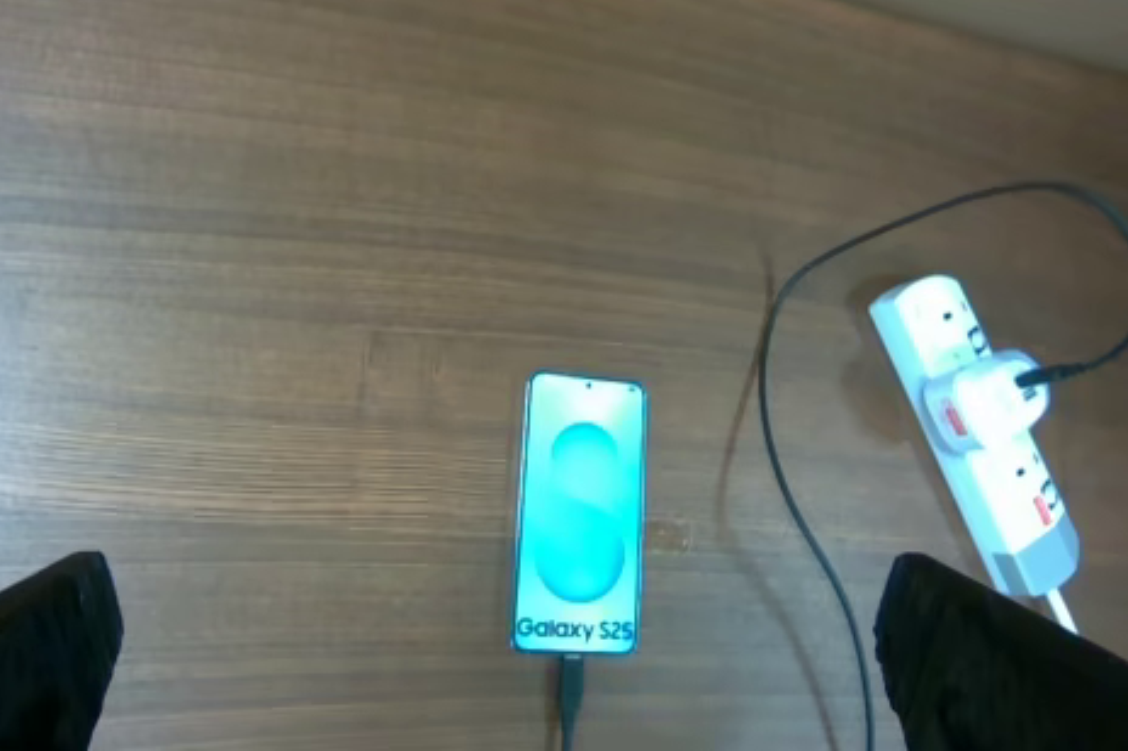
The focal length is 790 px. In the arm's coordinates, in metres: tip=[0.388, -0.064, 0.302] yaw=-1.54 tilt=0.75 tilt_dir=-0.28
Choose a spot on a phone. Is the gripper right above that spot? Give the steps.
Phone: pixel (579, 521)
Spot straight below the gripper: (324, 531)
Gap right in the image ≈ 0.132 m
Gap up in the image ≈ 0.007 m
Image right, in the arm's axes = (cos(yaw), sin(yaw)) = (cos(-1.54), sin(-1.54)) = (0.031, -1.000)
Image up, in the arm's axes = (-sin(yaw), cos(yaw)) = (1.000, 0.031)
Move = gap right × image right + gap up × image up = 0.132 × (0.031, -1.000) + 0.007 × (1.000, 0.031) = (0.011, -0.132) m
Target = tip + move = (0.388, -0.064) + (0.011, -0.132) = (0.399, -0.196) m
Length of the move = √(0.011² + (-0.132)²) = 0.132 m
Lined up (within 0.02 m)? 0.132 ≥ 0.02, so no
